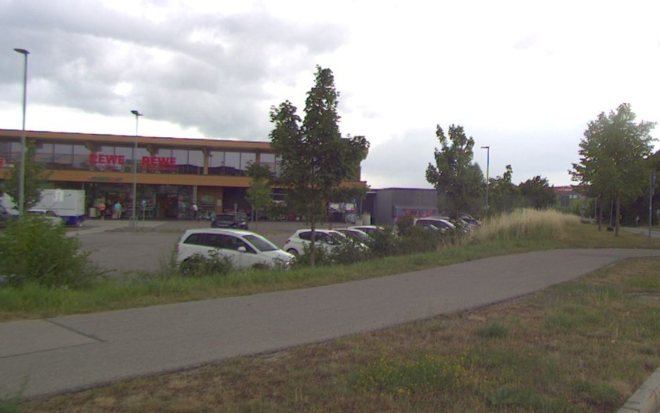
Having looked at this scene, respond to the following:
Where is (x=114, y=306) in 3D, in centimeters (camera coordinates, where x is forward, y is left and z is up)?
(840, 265, -119)

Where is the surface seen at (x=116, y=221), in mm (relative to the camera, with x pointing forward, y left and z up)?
(58185, 18255, -1179)

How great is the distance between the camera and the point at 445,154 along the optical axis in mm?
31584

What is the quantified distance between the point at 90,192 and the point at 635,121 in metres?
53.2

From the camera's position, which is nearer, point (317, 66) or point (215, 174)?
point (317, 66)

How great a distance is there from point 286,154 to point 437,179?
15987 mm

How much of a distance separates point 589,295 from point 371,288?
3.31 metres

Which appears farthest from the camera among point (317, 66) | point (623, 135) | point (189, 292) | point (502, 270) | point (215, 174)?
point (215, 174)

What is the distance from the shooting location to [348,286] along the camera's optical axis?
10.0 meters

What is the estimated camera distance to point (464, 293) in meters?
9.07

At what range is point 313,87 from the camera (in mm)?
17838

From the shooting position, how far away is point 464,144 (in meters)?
31.6

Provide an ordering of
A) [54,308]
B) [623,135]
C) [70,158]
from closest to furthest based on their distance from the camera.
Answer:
1. [54,308]
2. [623,135]
3. [70,158]

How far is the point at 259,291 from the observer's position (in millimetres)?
9767

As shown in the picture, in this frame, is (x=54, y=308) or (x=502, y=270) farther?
(x=502, y=270)

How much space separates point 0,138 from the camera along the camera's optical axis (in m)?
69.4

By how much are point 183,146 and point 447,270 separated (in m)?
61.5

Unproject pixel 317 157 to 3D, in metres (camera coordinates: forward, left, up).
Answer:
(17.41, 0.28, 1.30)

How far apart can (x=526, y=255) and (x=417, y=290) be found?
292 inches

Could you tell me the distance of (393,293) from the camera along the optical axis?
9203mm

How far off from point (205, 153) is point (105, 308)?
63595 millimetres

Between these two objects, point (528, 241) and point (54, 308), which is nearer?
point (54, 308)

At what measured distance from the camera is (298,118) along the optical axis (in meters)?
17.4
